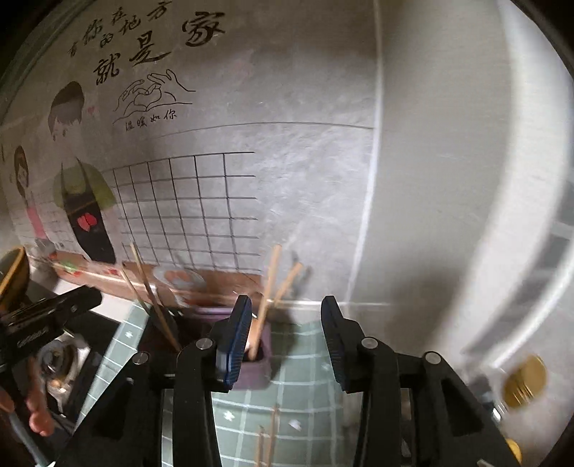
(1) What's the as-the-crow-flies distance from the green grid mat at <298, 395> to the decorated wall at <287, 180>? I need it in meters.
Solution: My estimate is 0.310 m.
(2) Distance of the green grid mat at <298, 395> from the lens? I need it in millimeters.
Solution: Looks like 280 mm.
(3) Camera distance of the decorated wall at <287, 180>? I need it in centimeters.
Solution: I'd say 26.0 cm.
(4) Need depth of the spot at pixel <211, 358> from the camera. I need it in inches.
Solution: 2.7 in or so.
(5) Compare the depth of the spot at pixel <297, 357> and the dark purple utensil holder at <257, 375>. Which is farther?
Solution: It would be the spot at pixel <297, 357>.
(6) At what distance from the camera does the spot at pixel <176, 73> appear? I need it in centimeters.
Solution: It's roughly 18.3 cm from the lens.
